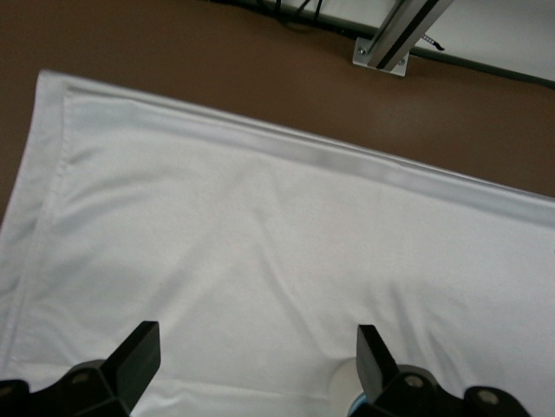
(1) At what distance from the camera does the spot at (245, 396) appear?
Solution: 0.438 meters
(2) Please report the distance between the lens and the spot at (161, 181).
Solution: 0.448 meters
(3) Estimate the real-world distance between the spot at (161, 181) and the spot at (79, 221).
Solution: 0.117 meters
(4) What is the depth value of the spot at (495, 102)?
Solution: 0.499 meters
(5) distance from camera to the spot at (354, 69)?
Solution: 0.484 meters
(6) What's the range from the camera to the spot at (150, 22)?
Solution: 0.465 meters
(7) Estimate how far from the lens the spot at (79, 221) is.
Solution: 0.435 meters
